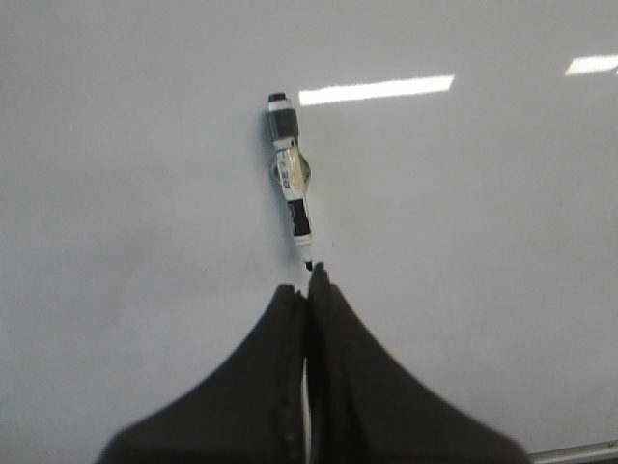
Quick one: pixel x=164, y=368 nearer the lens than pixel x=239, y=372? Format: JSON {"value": false}
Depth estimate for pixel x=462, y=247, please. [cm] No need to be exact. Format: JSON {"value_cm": 40}
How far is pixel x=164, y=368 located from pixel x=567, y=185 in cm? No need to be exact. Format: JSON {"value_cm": 37}
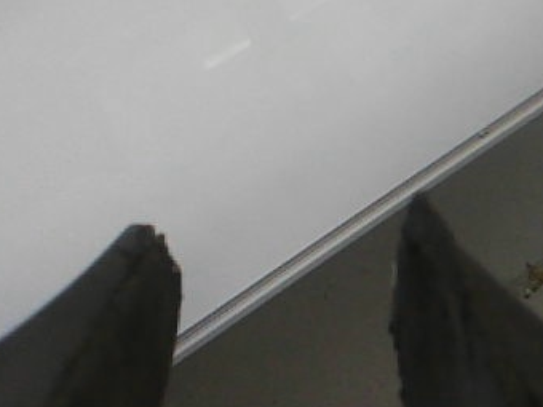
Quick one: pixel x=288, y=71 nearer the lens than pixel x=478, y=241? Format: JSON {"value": true}
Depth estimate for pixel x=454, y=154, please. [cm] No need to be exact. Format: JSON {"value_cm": 48}
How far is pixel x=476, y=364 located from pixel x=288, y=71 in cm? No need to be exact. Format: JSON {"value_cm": 31}
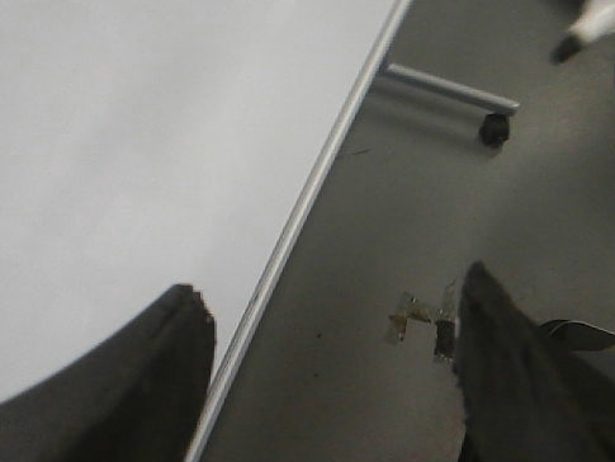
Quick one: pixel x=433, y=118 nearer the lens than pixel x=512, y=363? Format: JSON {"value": false}
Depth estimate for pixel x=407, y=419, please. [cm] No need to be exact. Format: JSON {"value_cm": 105}
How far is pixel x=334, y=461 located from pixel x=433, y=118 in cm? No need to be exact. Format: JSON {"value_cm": 67}
